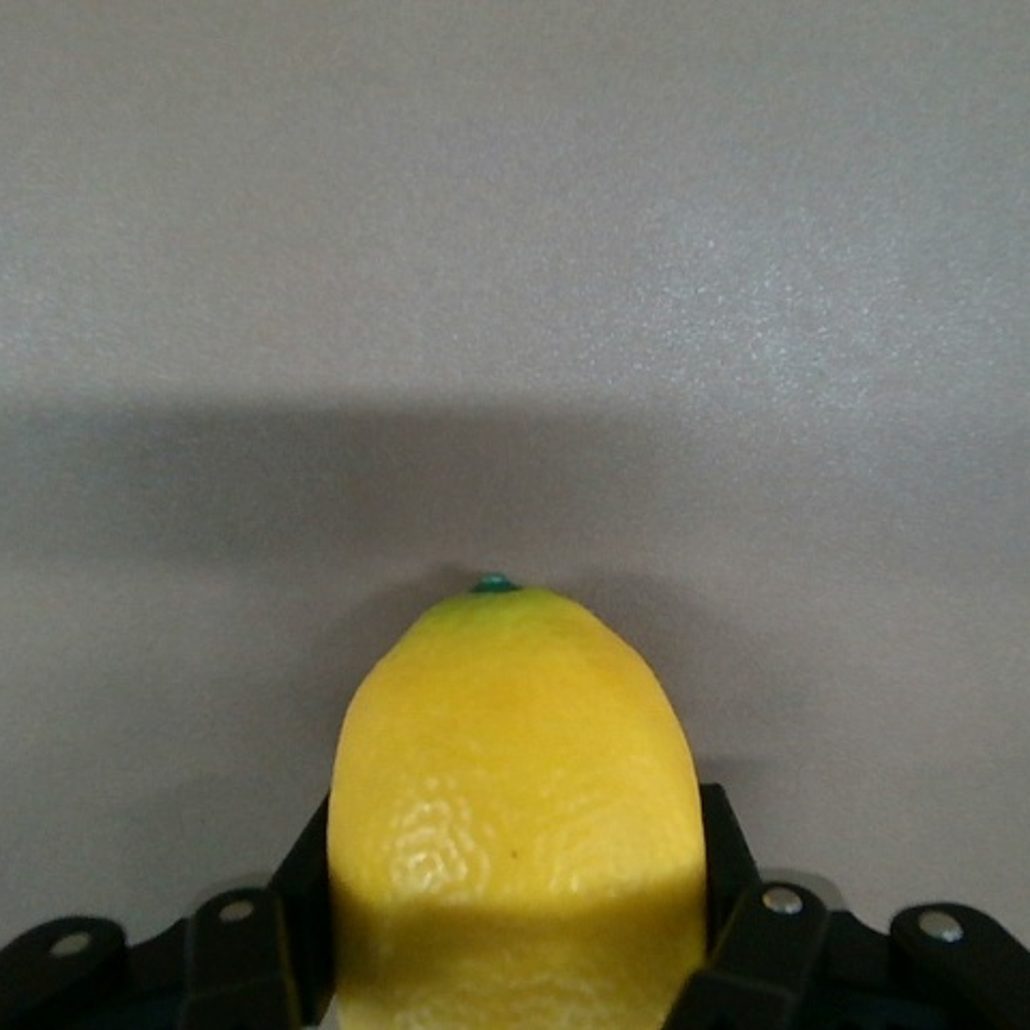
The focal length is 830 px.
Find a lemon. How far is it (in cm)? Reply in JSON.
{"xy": [518, 852], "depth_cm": 10.9}
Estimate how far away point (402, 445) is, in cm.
16.1
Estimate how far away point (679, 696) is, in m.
0.170
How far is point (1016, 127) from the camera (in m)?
0.156
